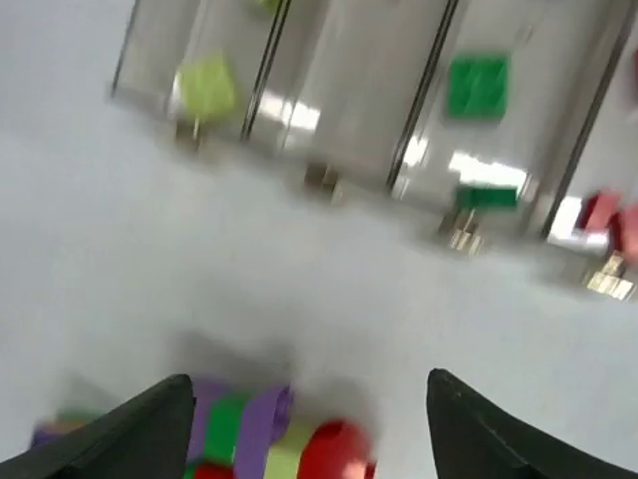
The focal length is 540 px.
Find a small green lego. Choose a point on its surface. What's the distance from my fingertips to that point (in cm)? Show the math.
Where the fingertips would meet: at (309, 383), depth ~ 14.9 cm
Small green lego: at (479, 85), depth ~ 29.1 cm
Ahead = object depth - fingertip depth = 29.1 - 14.9 = 14.2 cm
Right of the fingertips ~ 8.7 cm
Down from the fingertips ~ -14.3 cm
Straight-line distance = sqrt(ahead**2 + right**2 + down**2) = sqrt(14.2**2 + 8.7**2 + (-14.3)**2) = 22.0 cm
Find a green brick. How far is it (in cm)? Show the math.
Location: (469, 197)
Edge pixels: (457, 197), (517, 197)
Size in the image = 517 - 457 = 60 px
True size ~ 3.3 cm
Distance from the camera = focal length * true size / size in the image = 540 * 3.3 / 60 = 29.7 cm
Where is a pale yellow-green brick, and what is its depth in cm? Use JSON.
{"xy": [285, 453], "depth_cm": 30.8}
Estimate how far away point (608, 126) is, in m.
0.30
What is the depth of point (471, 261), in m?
0.32
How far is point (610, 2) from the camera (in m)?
0.29
